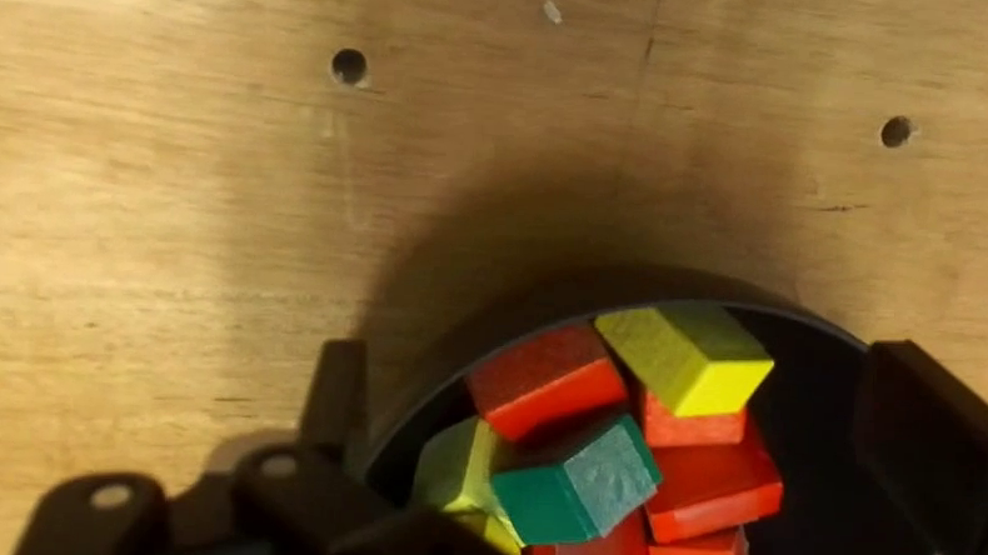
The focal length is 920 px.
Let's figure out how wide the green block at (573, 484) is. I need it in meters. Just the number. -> 0.029
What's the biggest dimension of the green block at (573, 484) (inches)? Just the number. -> 1.7
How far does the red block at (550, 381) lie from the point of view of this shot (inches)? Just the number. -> 9.7
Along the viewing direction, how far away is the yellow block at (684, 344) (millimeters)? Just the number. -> 232
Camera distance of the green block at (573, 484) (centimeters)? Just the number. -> 24.6
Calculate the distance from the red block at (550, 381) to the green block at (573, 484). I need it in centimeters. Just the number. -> 2.8
